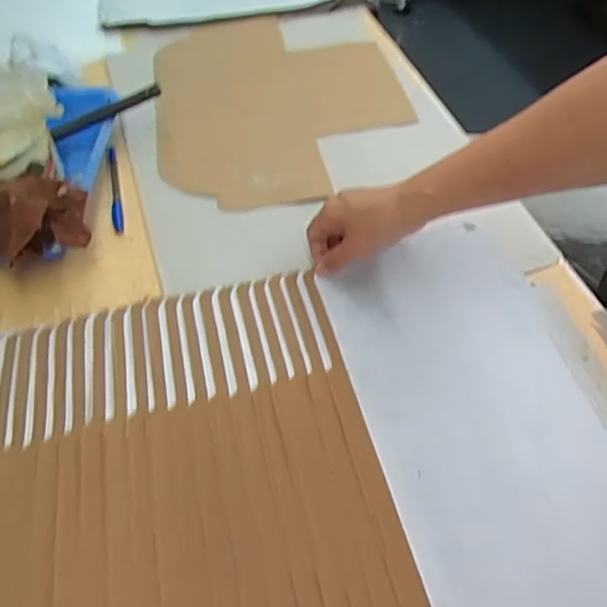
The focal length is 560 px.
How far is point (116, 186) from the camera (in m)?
0.63
